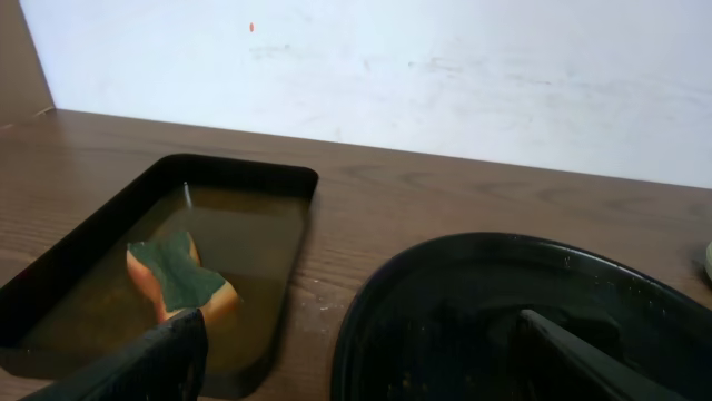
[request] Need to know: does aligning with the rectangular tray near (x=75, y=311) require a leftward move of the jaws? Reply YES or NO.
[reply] YES.
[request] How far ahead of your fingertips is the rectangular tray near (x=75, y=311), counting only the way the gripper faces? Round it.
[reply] 14 centimetres.
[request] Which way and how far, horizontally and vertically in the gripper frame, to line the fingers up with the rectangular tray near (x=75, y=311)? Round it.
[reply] 22 centimetres to the left, then 13 centimetres down.
